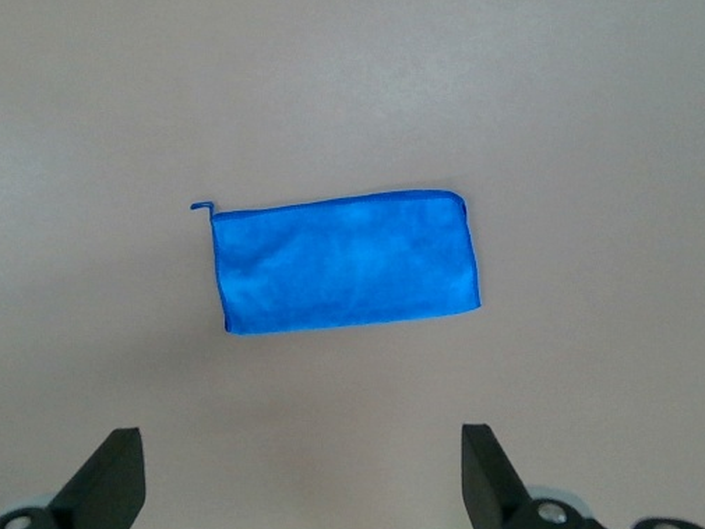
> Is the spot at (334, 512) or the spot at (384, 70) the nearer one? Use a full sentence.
Looking at the spot at (334, 512) and the spot at (384, 70), what sits nearer the lens is the spot at (384, 70).
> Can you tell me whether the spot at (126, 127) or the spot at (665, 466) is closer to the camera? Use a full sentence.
In the comparison between the spot at (126, 127) and the spot at (665, 466), the closer to the camera is the spot at (126, 127).
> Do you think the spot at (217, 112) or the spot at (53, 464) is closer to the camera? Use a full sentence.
Of the spot at (217, 112) and the spot at (53, 464), the lower depth value goes to the spot at (217, 112).
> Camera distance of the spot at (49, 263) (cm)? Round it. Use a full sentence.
The distance between the camera and the spot at (49, 263) comes out to 63 cm.
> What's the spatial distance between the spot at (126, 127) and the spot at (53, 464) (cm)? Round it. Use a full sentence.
The distance from the spot at (126, 127) to the spot at (53, 464) is 43 cm.
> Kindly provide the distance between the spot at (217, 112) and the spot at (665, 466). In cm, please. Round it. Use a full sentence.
The distance of the spot at (217, 112) from the spot at (665, 466) is about 69 cm.
